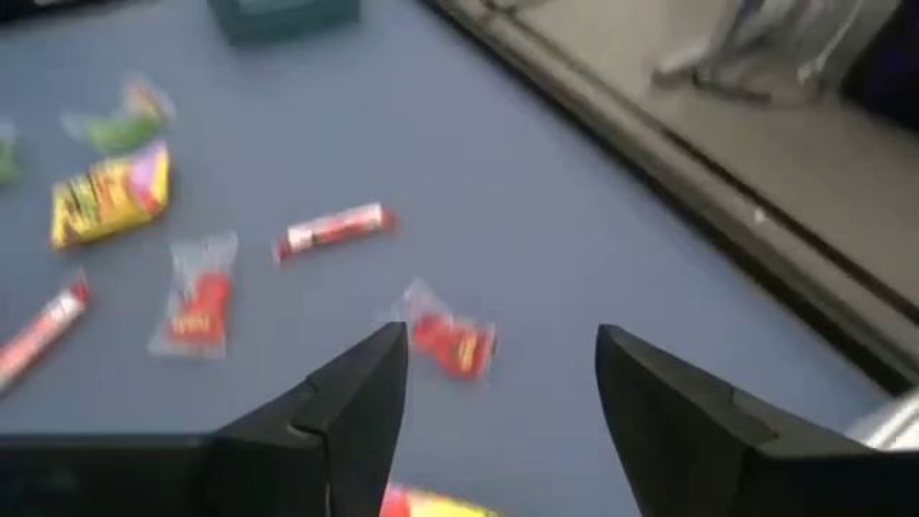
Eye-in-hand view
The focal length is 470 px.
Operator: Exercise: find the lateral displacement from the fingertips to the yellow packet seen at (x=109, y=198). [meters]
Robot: 0.240 m left
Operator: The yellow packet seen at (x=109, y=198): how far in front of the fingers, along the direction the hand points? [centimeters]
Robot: ~19.8 cm
